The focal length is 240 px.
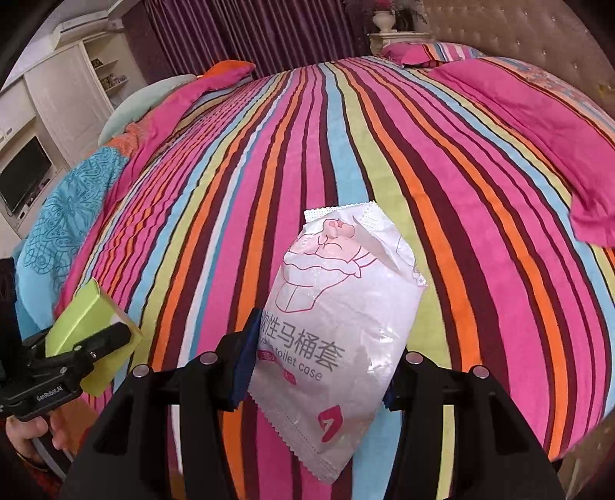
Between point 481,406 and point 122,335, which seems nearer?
point 481,406

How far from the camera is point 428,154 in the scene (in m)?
0.262

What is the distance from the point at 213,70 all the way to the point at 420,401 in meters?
1.413

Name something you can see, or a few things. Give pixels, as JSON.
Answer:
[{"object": "TV", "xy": [23, 177]}, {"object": "vase", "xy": [388, 27]}]

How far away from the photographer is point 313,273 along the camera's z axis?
0.087 meters

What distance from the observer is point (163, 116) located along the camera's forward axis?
0.602 m

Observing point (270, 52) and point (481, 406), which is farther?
point (270, 52)

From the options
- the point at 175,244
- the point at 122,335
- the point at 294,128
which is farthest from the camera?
the point at 294,128

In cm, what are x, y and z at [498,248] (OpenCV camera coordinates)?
(16.6, -0.5, 16.2)

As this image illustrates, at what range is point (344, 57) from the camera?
5.949ft

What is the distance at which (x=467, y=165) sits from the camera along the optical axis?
232 mm

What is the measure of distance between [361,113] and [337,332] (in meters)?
0.430

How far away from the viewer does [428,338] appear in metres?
0.142

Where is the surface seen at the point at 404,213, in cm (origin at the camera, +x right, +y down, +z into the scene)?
(8.9, -3.9, 21.2)

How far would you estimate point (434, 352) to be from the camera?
0.441 ft

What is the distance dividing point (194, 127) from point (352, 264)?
881 millimetres

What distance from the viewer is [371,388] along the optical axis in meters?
0.064

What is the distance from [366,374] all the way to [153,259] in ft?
1.058
